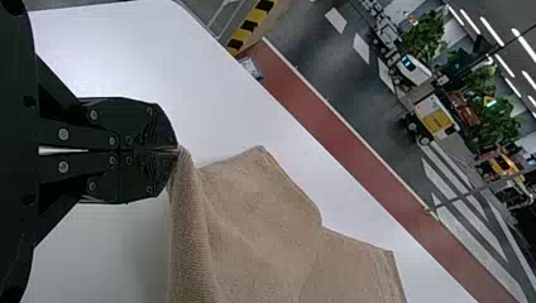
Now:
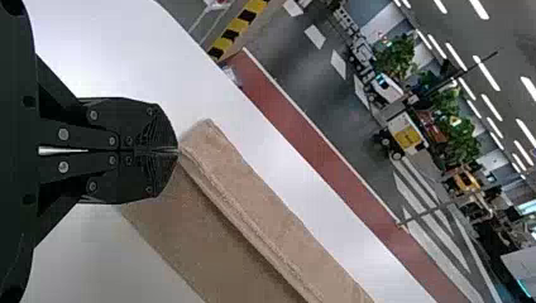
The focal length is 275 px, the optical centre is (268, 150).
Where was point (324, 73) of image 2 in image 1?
[346, 59]
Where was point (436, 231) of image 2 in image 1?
[469, 218]
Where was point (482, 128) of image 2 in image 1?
[522, 107]
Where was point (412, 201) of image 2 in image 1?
[442, 187]
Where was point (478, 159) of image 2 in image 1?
[517, 141]
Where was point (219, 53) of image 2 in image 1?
[239, 44]
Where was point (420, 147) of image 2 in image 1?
[450, 130]
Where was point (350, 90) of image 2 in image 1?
[374, 74]
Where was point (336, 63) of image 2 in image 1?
[359, 47]
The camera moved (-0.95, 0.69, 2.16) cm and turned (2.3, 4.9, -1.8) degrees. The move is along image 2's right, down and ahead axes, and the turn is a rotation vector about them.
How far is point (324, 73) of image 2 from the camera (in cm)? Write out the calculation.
In image 1: (346, 59)
Lens distortion: small
Without the rotation = (346, 59) rotated by (-2.3, -4.9, 1.8) degrees = (323, 75)
Disparity in y = 75 − 73 = 2 px, too small to triangulate
Depth ≈ 516.4 cm
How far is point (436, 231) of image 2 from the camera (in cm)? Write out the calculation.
In image 1: (469, 218)
Lens distortion: small
Without the rotation = (469, 218) rotated by (-2.3, -4.9, 1.8) degrees = (435, 231)
Disparity in x = 435 − 436 = -1 px, too small to triangulate
Depth ≈ 448.6 cm
